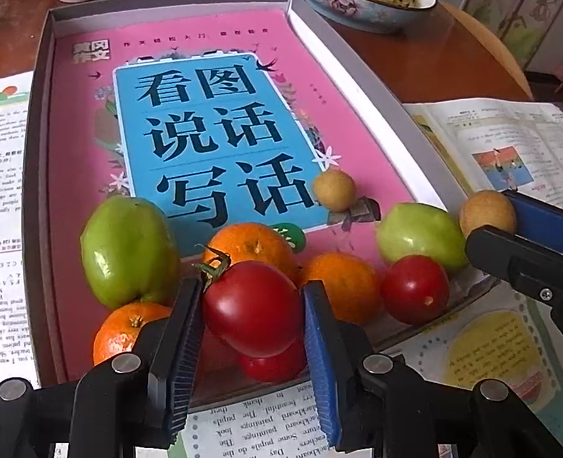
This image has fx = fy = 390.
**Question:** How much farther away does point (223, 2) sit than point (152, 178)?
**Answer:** 9.5 cm

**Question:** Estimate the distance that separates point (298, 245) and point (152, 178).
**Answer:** 8.9 cm

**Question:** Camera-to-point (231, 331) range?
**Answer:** 10.9 cm

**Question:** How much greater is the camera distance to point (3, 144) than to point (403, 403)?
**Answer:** 13.5 cm

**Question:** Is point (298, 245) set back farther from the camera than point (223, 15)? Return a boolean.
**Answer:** False

